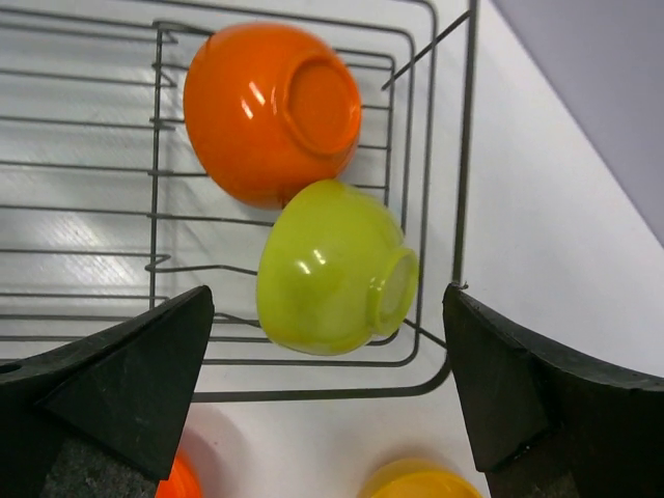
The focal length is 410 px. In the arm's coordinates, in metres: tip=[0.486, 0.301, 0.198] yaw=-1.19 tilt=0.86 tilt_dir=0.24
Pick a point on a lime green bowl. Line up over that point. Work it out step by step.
Lime green bowl: at (337, 284)
Spot straight below the gripper: (312, 279)
Error right in the picture ≈ 0.013 m
Error up in the picture ≈ -0.002 m
Picture right, in the arm's axes = (cos(yaw), sin(yaw)) = (cos(-1.19), sin(-1.19)) = (0.372, -0.928)
Picture up, in the arm's axes = (-sin(yaw), cos(yaw)) = (0.928, 0.372)
Move = error right × picture right + error up × picture up = 0.013 × (0.372, -0.928) + (-0.002) × (0.928, 0.372) = (0.003, -0.013) m
New position = tip + move = (0.486, 0.301) + (0.003, -0.013) = (0.489, 0.288) m
Length of the move = √(0.003² + (-0.013)²) = 0.013 m
Lined up to begin with (within 0.02 m)? 0.013 < 0.02, so yes
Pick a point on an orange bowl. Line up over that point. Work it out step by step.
Orange bowl: at (273, 109)
Spot straight below the gripper: (312, 279)
Error right in the picture ≈ -0.020 m
Error up in the picture ≈ 0.090 m
Picture right, in the arm's axes = (cos(yaw), sin(yaw)) = (cos(-1.19), sin(-1.19)) = (0.372, -0.928)
Picture up, in the arm's axes = (-sin(yaw), cos(yaw)) = (0.928, 0.372)
Move = error right × picture right + error up × picture up = -0.020 × (0.372, -0.928) + 0.090 × (0.928, 0.372) = (0.076, 0.052) m
New position = tip + move = (0.486, 0.301) + (0.076, 0.052) = (0.562, 0.353) m
Length of the move = √(0.076² + 0.052²) = 0.092 m
Lined up to begin with (within 0.02 m)? 0.092 ≥ 0.02, so no
